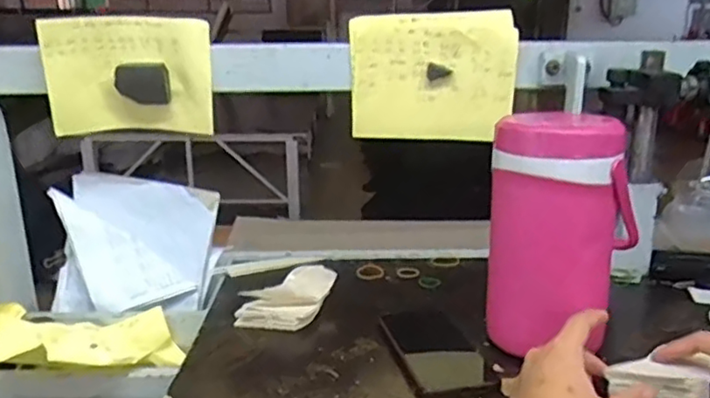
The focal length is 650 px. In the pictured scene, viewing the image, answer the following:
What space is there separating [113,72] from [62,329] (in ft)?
1.09

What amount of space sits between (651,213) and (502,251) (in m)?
0.33

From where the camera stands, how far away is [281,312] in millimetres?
721

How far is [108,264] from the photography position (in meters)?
0.93

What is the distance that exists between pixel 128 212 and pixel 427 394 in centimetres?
57.1

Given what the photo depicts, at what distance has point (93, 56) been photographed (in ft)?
2.76

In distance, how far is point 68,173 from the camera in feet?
3.12

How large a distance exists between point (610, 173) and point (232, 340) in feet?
1.38

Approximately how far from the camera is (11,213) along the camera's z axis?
94.6cm

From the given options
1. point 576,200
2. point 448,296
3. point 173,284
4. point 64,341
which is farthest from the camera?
point 173,284

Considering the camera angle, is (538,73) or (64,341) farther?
(538,73)

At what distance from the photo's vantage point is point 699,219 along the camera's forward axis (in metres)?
0.89

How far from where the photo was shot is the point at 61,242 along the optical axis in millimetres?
967

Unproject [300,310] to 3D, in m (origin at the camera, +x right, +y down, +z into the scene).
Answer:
(-0.061, 0.124, 0.725)

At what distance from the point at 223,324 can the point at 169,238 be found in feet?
0.90

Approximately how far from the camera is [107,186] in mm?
963

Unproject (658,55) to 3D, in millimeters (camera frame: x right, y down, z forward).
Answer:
(379, -179, 810)

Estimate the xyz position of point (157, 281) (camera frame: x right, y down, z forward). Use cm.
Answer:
(-28.4, 11.9, 93.8)

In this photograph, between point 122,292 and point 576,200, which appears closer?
point 576,200

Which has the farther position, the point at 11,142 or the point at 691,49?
the point at 11,142

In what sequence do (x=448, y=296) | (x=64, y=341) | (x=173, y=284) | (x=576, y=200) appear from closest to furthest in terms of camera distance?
1. (x=576, y=200)
2. (x=64, y=341)
3. (x=448, y=296)
4. (x=173, y=284)

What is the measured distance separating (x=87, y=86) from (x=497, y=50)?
21.13 inches

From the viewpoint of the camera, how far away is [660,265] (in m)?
0.86
